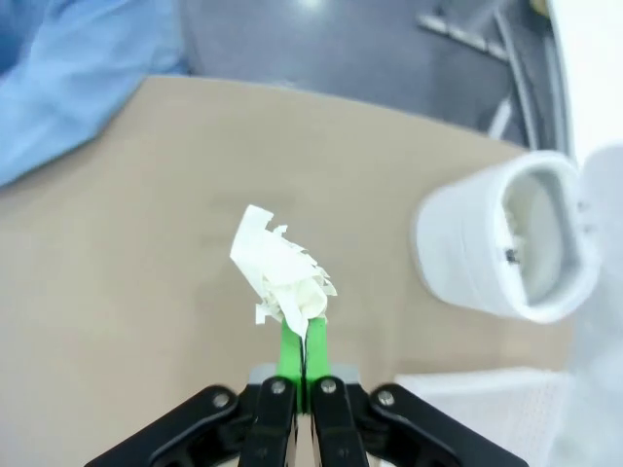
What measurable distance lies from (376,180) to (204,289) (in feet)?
0.660

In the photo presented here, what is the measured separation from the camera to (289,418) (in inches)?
3.33

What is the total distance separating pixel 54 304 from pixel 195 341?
0.527 feet

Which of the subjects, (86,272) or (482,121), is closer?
(86,272)

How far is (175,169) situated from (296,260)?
0.801 ft

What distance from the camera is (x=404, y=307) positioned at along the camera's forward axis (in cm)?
35.4

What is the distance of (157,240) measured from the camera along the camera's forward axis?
319 mm

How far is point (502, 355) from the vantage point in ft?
1.217

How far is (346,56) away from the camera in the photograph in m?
1.290

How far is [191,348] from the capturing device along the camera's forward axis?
320 millimetres

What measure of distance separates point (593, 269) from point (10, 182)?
23.67 inches

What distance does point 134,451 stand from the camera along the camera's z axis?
7.0 cm

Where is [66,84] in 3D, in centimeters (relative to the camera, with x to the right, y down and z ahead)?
(-22.2, -14.3, 24.3)

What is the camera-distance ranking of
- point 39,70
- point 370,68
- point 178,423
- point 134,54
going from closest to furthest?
point 178,423 < point 39,70 < point 134,54 < point 370,68

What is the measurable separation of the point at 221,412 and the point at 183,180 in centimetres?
28.0

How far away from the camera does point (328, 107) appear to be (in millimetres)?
350

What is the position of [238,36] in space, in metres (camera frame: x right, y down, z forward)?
(-0.293, -0.823, 1.231)

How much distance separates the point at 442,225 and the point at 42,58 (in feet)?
1.318

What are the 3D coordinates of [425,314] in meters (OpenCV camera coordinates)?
(0.120, 0.077, 0.357)

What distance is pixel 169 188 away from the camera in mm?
323

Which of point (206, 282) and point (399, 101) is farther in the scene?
point (399, 101)

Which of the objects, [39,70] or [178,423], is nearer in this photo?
[178,423]

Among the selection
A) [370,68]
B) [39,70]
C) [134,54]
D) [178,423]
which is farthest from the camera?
[370,68]
